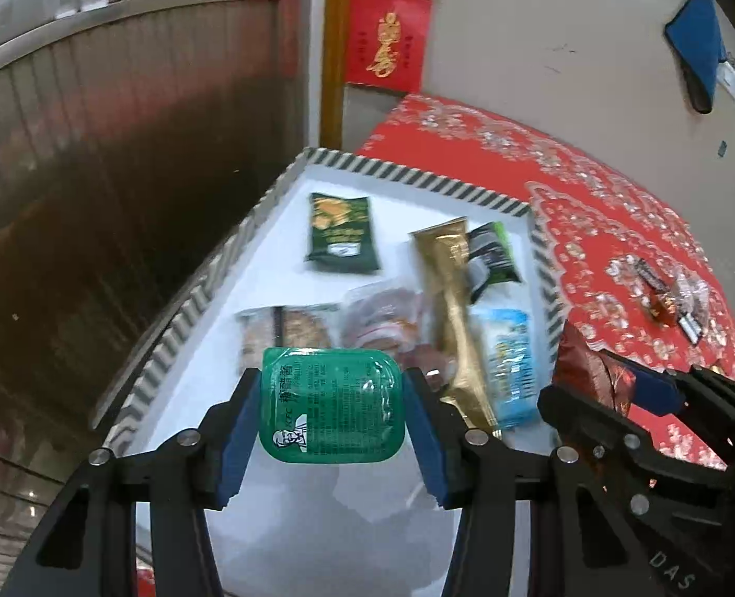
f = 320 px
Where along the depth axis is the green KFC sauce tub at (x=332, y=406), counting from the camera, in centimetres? The depth is 10.7 centimetres.
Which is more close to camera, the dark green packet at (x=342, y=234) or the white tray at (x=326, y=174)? the dark green packet
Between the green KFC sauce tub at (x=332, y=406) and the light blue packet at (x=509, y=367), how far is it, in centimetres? approx 12.0 centimetres
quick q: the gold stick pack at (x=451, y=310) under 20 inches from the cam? yep
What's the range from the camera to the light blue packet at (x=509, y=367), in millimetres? Approximately 178 millimetres.
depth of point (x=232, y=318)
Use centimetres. About 19.3 centimetres from the camera.
